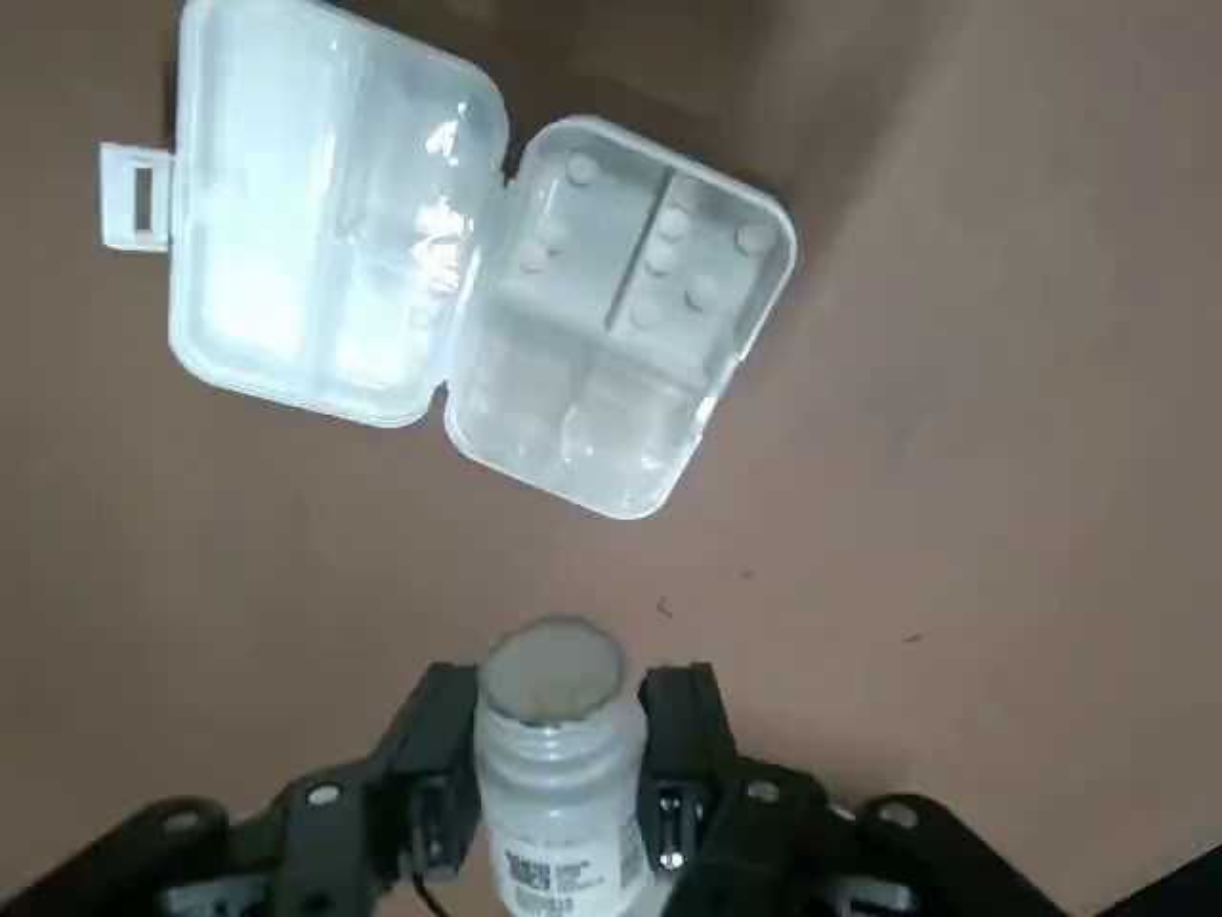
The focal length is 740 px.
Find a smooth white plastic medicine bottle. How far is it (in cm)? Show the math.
Position in the image: (552, 774)
Edge pixels: (478, 780), (643, 761)
Size in pixels = √((643 − 478)² + (780 − 761)²) = 166 px
True size ≈ 2.6 cm
Depth = focal length × true size / size in pixels = 740 × 2.6 / 166 = 11.6 cm
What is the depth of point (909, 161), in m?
0.195
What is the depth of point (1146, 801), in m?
0.364
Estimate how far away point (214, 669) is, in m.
0.338
